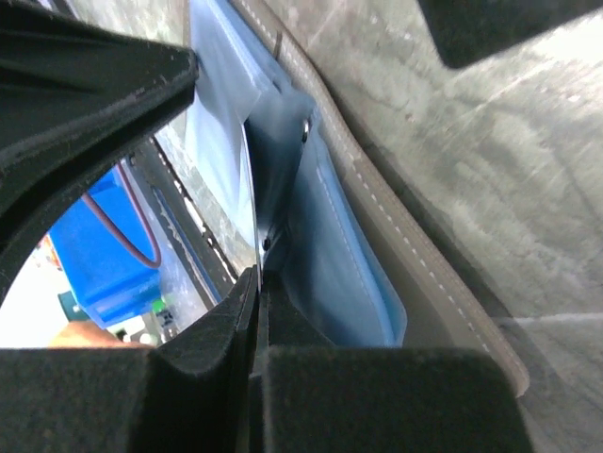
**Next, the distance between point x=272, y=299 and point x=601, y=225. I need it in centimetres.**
7.2 centimeters.

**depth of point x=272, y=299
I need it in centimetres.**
10.9 centimeters.

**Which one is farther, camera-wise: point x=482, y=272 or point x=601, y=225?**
Point x=482, y=272.

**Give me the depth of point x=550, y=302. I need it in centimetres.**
7.8 centimeters.

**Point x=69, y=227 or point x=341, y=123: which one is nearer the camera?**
Point x=341, y=123.

